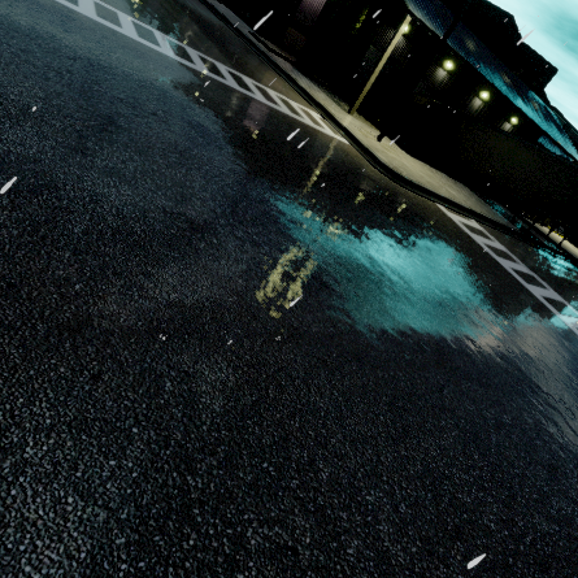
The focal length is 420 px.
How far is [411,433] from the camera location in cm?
432

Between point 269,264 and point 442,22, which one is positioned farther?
point 442,22

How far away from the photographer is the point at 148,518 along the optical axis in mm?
2609

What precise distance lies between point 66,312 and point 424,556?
3.34m

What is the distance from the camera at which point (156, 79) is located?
30.4 ft

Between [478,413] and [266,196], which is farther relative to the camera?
[266,196]

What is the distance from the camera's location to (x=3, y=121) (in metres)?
5.00

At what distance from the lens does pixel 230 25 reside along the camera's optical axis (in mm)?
26231

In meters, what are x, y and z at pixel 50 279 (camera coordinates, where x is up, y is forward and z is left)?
(0.09, 3.59, 1.91)

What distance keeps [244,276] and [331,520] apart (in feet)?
9.06

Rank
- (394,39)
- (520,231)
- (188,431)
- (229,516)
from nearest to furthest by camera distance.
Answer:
(229,516) → (188,431) → (394,39) → (520,231)

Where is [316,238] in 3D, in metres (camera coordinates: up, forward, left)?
(0.88, 6.97, -0.48)

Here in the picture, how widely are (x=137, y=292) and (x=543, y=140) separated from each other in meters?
45.7

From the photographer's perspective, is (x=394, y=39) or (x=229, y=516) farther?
(x=394, y=39)

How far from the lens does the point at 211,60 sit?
14313mm

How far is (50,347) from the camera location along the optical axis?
3136 millimetres

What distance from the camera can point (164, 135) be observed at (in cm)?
706

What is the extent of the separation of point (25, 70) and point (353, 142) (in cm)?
1209

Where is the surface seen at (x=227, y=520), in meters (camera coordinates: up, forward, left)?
(-1.45, 2.81, 0.37)

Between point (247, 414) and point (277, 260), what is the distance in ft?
8.62

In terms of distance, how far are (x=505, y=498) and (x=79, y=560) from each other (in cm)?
391

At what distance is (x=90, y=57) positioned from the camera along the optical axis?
8.17 meters

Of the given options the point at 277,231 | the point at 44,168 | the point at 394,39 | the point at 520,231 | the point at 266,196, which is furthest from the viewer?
the point at 520,231
